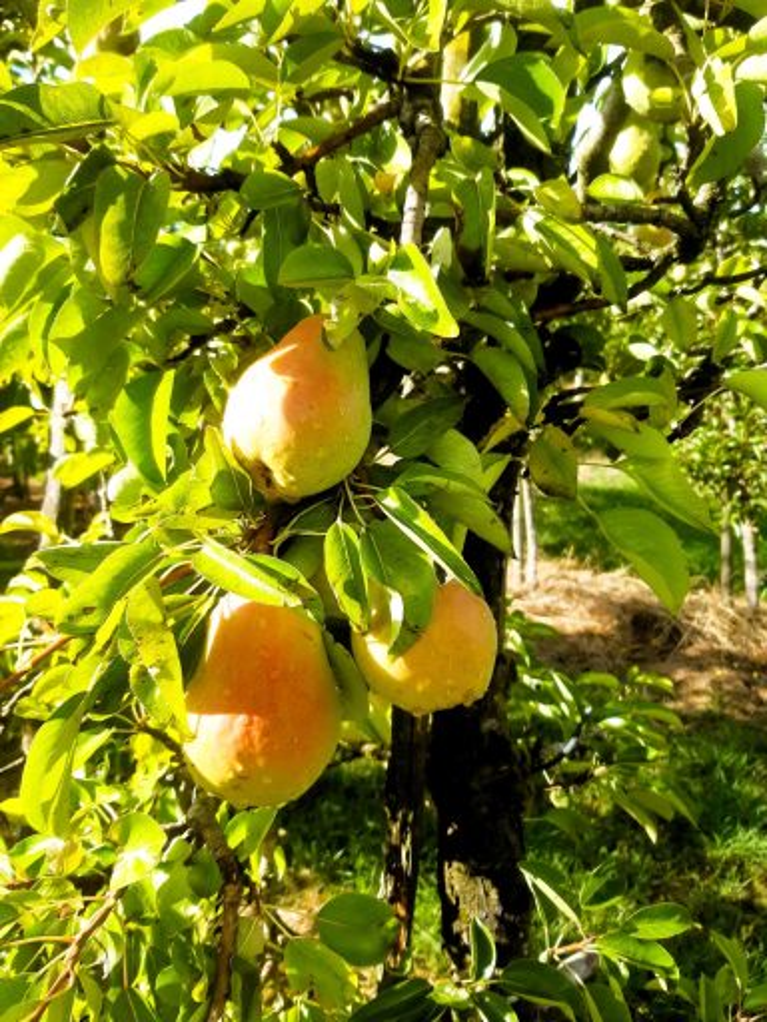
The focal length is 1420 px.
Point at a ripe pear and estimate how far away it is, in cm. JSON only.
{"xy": [260, 705], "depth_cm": 69.2}
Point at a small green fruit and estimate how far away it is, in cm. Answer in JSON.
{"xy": [636, 152], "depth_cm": 107.8}
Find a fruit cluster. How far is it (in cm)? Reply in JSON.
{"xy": [282, 647], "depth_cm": 70.0}
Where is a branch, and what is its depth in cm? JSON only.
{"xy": [286, 156], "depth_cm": 78.7}
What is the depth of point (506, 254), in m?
0.853
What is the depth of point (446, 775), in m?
0.981
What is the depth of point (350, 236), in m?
0.736
